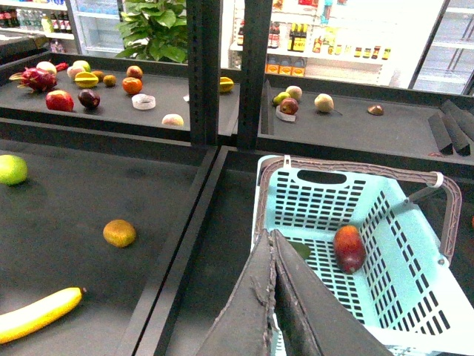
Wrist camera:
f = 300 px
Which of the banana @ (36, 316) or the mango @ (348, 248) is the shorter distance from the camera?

Should be the banana.

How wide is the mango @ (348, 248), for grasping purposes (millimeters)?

About 63mm across.

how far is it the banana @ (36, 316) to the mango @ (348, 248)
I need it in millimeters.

Looks like 600mm.

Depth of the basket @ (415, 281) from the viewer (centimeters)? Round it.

Close to 48cm.

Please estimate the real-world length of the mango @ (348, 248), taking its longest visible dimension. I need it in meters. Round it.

Probably 0.10m.

